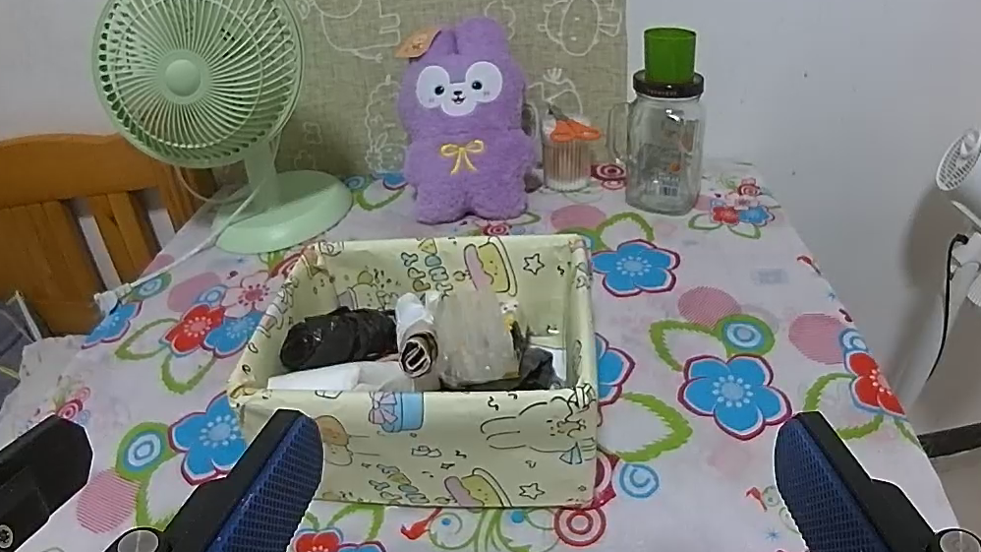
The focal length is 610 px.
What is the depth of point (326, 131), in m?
0.72
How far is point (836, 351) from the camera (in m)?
0.43
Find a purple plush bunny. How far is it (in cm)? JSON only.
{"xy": [461, 93], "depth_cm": 60.9}
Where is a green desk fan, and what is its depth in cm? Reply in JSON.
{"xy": [199, 36], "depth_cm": 43.8}
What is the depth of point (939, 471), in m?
1.10
